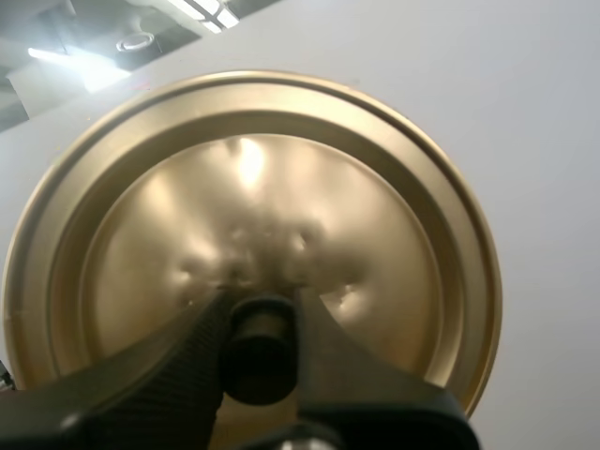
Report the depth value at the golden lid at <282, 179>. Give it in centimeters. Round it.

roughly 13 cm

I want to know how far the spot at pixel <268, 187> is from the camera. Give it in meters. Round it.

roughly 0.13 m

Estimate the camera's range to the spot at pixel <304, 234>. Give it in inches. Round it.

roughly 5 in

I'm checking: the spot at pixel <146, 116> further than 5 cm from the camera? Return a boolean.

true

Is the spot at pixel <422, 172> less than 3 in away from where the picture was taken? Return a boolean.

false

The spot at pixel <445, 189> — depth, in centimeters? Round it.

roughly 12 cm

